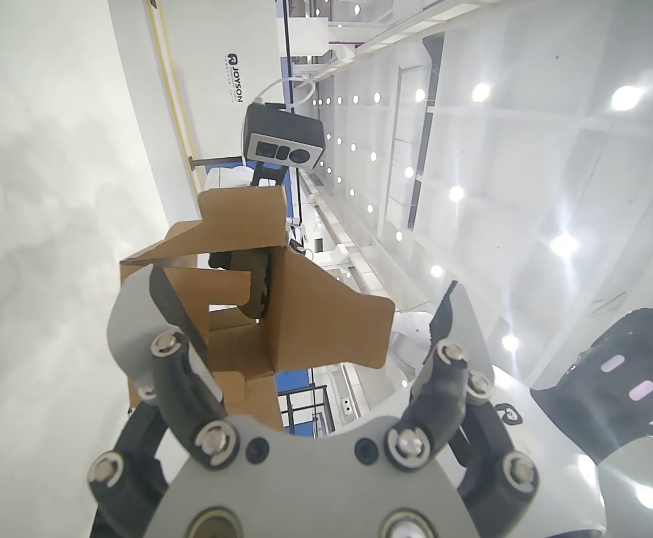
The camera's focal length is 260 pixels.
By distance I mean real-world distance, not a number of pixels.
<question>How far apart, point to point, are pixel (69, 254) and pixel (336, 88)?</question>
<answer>315.2 inches</answer>
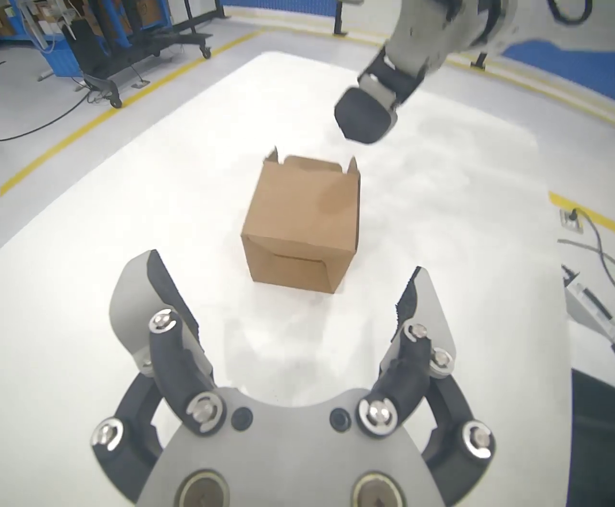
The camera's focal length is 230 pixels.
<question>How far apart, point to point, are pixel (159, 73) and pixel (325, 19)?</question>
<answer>71.3 inches</answer>
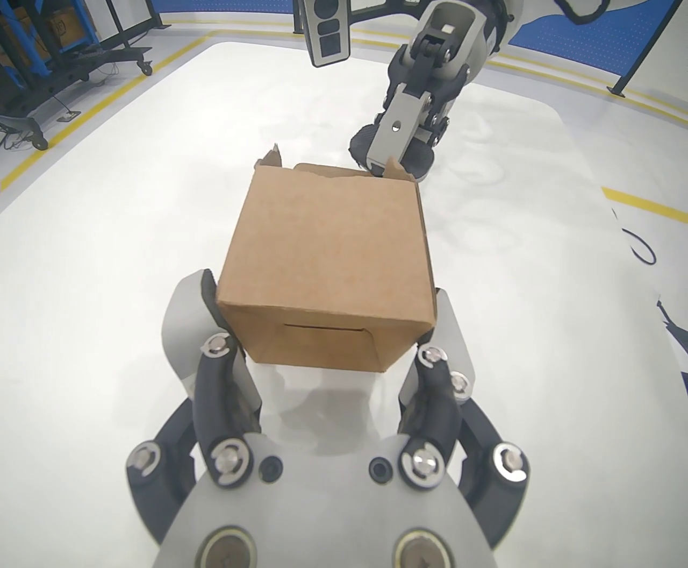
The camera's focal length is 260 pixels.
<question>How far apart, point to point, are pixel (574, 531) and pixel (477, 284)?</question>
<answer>6.0 inches</answer>
